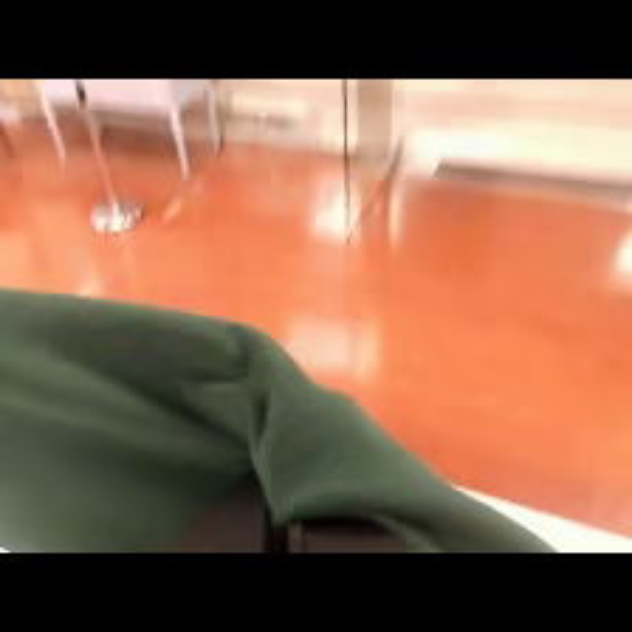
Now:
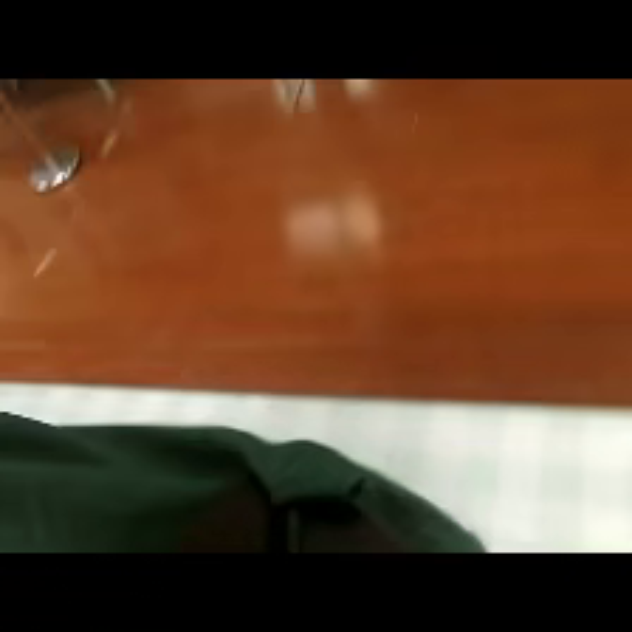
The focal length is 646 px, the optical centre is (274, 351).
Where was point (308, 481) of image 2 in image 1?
on the gripper
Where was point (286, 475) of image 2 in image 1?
on the gripper
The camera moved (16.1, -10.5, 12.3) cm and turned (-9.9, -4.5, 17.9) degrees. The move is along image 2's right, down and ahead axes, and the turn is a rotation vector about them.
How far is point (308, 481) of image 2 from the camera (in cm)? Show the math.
In image 1: it moves with the camera, so can't triangulate
Estimated depth: about 17.5 cm
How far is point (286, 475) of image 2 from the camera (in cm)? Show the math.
In image 1: it moves with the camera, so can't triangulate
Estimated depth: about 18.2 cm
